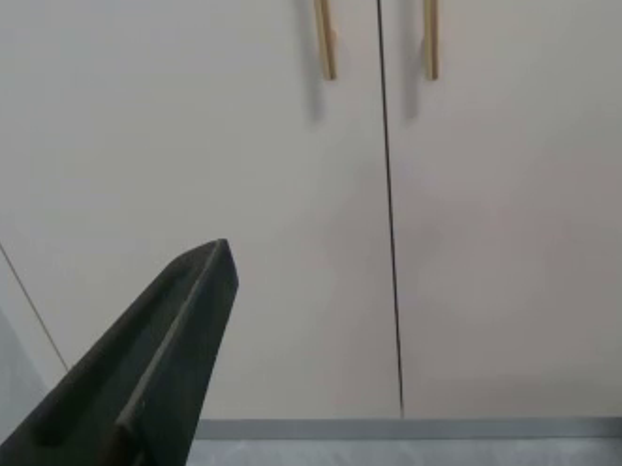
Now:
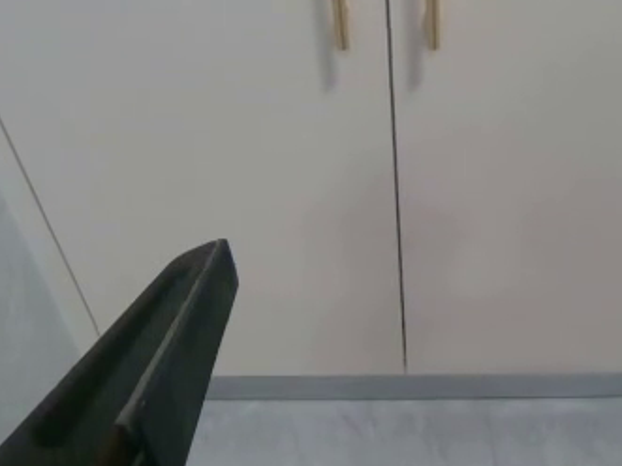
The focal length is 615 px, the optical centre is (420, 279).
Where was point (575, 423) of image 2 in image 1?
out of view
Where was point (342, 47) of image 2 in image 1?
[330, 77]
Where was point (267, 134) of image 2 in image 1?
[248, 168]
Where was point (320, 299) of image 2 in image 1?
[309, 341]
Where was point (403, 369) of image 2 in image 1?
[399, 413]
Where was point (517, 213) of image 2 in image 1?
[524, 252]
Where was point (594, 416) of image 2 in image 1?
[604, 458]
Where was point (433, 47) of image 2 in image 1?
[431, 77]
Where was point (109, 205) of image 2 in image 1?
[76, 244]
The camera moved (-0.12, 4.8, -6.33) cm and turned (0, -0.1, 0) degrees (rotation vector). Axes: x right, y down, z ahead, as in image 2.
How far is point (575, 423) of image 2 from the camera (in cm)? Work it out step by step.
Same point in image 1: out of view, so can't triangulate
Depth by eye ≈ 93.6 cm
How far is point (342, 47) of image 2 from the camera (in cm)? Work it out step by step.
Same point in image 1: (330, 77)
Lens distortion: small
With the camera's turn undone = (330, 77) rotated by (0, 0.1, 0) degrees = (331, 77)
Shift in y = 77 - 47 = 30 px
Pixels from centre = 77 - 279 = -202 px
Depth = (focal length · move down - pixels from centre · move ahead) / shift = (615 · 4.8 - (-202) · (-6.33)) / 30 = (2952 - 1278.66) / 30 = 1673.34 / 30 = 55.8 cm
